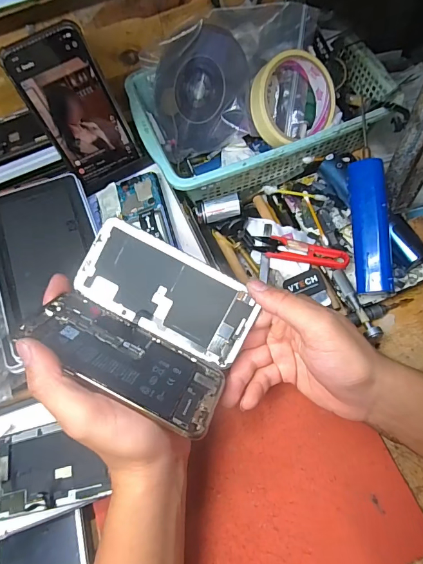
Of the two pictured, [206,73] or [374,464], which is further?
[206,73]

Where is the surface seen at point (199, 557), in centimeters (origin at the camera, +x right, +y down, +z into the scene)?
(-0.9, 22.3, 29.8)

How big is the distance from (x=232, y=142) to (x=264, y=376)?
0.261 m

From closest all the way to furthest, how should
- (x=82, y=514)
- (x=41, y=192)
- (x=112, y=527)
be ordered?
(x=112, y=527) → (x=82, y=514) → (x=41, y=192)

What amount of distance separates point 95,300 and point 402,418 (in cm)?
24.6

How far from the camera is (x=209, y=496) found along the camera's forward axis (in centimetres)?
31.8

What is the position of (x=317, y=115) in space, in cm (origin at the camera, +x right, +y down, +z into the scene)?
(12.0, -18.7, 42.6)

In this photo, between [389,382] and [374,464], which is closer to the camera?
[389,382]

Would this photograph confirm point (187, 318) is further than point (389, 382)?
Yes

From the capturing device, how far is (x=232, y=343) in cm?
29.3

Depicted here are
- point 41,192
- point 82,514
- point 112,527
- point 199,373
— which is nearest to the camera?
point 112,527

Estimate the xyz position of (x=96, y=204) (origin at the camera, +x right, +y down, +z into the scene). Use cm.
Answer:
(-12.4, -8.3, 41.7)

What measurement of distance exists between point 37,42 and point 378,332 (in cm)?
39.7

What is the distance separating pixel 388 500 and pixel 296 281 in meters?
0.207

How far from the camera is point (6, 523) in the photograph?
0.317m

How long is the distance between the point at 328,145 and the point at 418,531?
1.232 ft

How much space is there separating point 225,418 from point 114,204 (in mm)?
244

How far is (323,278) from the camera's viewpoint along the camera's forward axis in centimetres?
38.1

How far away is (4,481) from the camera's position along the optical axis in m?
0.328

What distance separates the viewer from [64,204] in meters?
0.396

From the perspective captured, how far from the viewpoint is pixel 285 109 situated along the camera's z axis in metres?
0.426

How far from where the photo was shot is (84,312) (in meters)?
0.289

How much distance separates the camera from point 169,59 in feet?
1.433
